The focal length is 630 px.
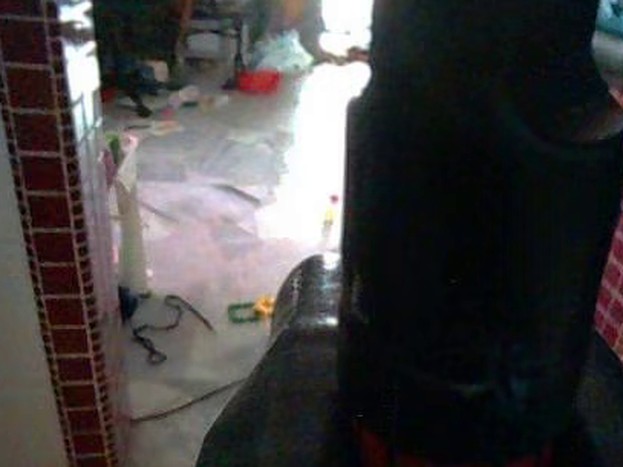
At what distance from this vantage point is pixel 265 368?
0.070m

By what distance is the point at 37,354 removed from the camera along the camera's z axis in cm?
86.2

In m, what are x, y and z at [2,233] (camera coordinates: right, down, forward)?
(-0.359, 0.001, 0.773)

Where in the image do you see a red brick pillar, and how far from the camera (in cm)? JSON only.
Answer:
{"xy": [55, 186], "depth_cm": 74.7}

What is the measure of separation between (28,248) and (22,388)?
227mm

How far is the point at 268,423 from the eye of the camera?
6.2 centimetres

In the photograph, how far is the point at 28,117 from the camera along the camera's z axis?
0.707m

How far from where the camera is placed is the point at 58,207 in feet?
2.491

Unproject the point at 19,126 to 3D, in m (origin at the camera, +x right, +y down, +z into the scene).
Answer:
(-0.311, -0.114, 0.711)

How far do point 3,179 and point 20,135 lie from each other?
0.196 feet

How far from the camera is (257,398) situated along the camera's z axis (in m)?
0.065

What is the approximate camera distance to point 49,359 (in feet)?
2.830

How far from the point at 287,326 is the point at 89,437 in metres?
0.953

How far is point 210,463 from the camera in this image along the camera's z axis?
6.1 centimetres
